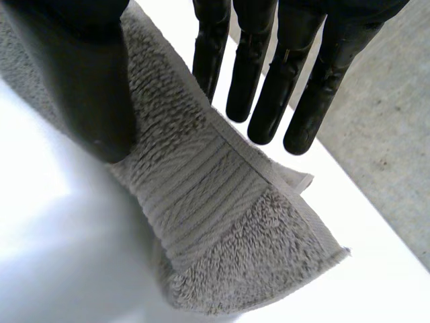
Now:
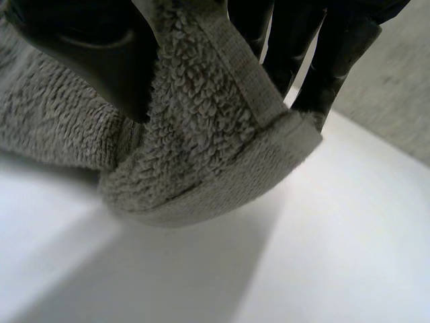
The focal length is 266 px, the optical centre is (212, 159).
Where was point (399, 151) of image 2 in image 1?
out of view
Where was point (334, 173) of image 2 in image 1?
out of view
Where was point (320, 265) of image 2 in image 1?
out of view
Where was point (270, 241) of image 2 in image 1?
out of view
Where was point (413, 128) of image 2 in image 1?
out of view
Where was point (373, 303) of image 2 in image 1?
out of view
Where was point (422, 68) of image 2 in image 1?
out of view
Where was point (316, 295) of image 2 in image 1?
out of view
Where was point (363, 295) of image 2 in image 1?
out of view
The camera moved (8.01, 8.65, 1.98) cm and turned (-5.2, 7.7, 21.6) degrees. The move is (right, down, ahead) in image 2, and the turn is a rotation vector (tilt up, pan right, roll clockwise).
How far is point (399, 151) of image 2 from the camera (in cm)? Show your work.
Same point in image 1: out of view, so can't triangulate
Estimated depth ≈ 55.2 cm
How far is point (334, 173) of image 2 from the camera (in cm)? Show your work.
Same point in image 1: out of view, so can't triangulate
Estimated depth ≈ 29.4 cm
